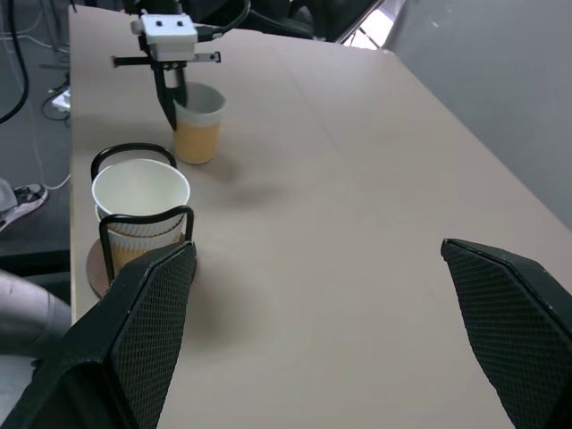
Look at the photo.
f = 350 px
Input: What's the camera's distance to the cup at (197, 124)? Give it in metres.
Output: 0.420 m.
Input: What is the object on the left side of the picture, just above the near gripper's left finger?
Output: It is a white and tan cup sitting in a holder with black wire-like loops.
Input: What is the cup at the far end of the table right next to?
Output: It is right next to another robot gripper with black fingers and a white body.
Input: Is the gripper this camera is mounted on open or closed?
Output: It is open, with its two black ridged fingers spread wide apart.
